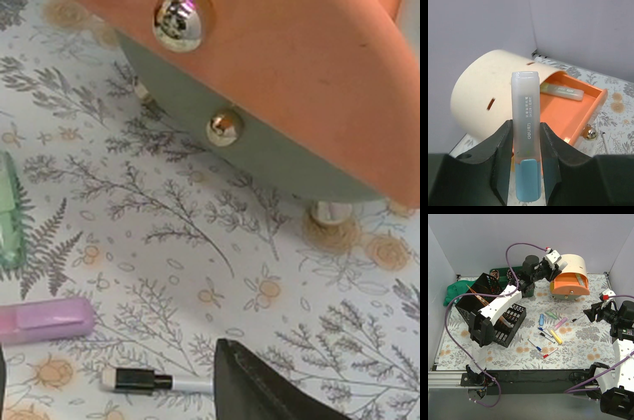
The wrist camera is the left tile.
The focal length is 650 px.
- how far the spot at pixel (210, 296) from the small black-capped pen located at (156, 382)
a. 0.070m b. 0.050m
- a
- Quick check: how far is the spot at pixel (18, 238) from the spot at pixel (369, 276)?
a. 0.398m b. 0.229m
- b
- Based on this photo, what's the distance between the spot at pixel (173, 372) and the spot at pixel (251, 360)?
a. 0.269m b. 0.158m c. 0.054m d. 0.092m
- a
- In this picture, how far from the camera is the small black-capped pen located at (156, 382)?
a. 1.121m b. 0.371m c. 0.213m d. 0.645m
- b
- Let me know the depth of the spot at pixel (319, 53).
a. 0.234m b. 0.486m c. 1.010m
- a
